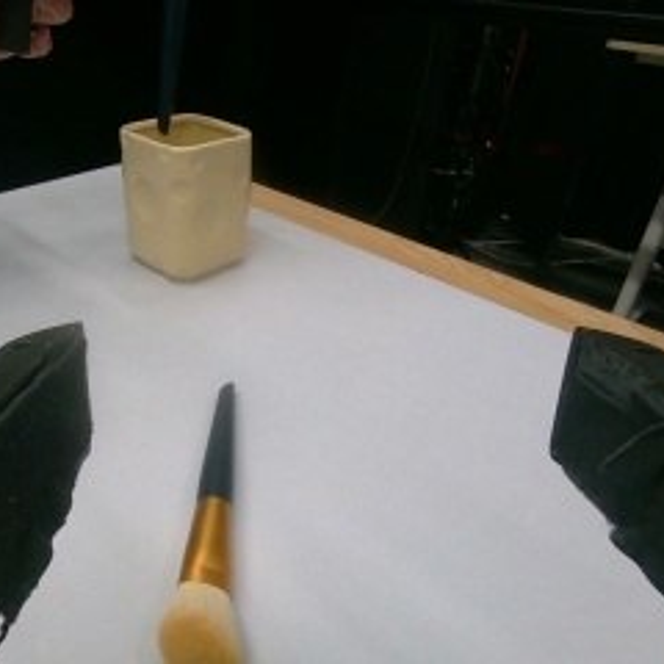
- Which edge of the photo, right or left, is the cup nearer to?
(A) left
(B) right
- A
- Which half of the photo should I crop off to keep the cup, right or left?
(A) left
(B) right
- B
